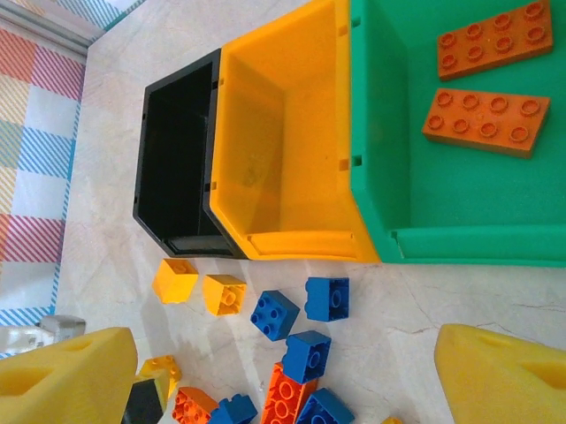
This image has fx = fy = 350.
Sliding the yellow-orange bin near x=281, y=199 over to the small blue brick near x=274, y=315 would move it in the image in this vertical direction: down.
To line up with the gripper, the blue lego near x=327, y=305 must be moved to the left in this image.
The vertical direction in the picture that takes the blue lego near x=327, y=305 to the yellow-orange bin near x=281, y=199 is up.
